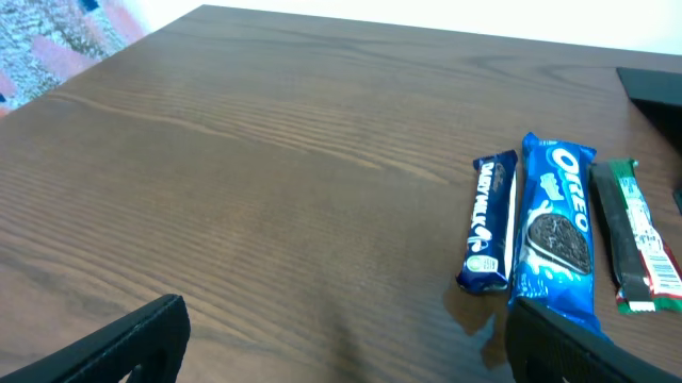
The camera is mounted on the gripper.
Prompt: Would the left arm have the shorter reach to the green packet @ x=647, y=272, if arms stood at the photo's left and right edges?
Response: no

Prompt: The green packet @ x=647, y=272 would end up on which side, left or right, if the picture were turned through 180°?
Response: left

